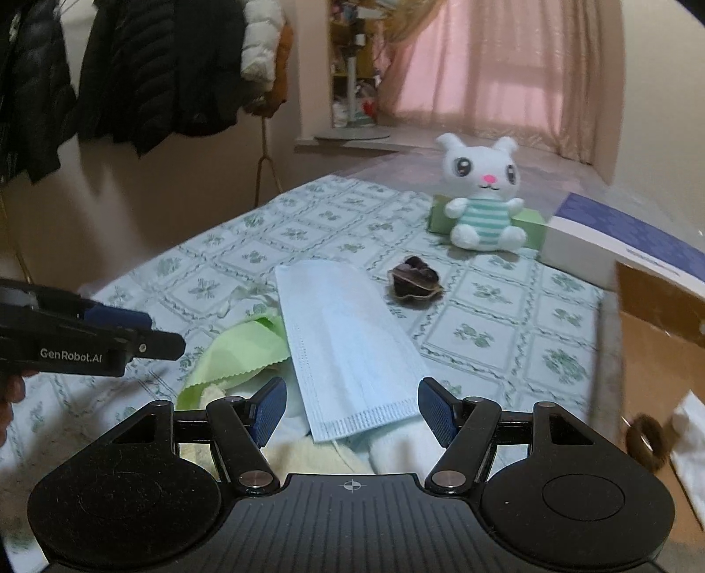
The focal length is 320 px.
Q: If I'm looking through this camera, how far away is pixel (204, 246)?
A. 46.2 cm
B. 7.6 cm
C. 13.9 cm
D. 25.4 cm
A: A
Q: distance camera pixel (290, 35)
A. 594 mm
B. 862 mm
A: B
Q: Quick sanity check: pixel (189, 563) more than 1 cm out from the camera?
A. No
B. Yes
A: B
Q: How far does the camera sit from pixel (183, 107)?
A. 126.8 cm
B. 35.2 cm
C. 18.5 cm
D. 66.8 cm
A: D
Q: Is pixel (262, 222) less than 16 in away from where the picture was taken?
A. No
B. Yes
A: A
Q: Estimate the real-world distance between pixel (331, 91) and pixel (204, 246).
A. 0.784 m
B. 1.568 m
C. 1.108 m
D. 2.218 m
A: B
